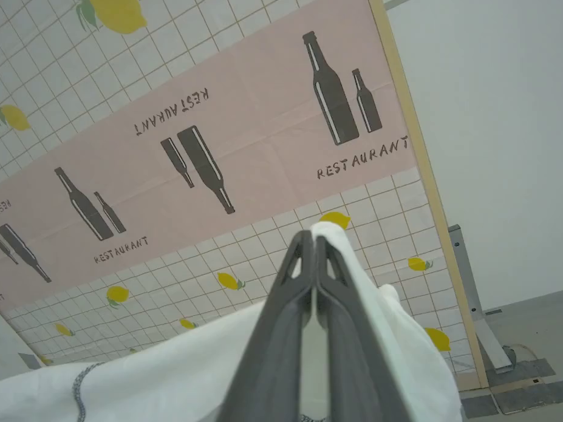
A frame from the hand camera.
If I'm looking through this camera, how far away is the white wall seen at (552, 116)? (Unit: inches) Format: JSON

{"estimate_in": 22.5}

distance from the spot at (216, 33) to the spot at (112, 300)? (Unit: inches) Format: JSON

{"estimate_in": 27.5}

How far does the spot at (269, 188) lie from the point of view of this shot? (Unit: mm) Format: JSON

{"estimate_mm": 588}

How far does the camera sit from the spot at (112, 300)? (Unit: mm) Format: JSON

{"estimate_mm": 809}

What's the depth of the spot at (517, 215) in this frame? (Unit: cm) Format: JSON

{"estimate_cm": 66.7}

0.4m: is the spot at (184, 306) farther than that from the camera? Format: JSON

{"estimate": true}

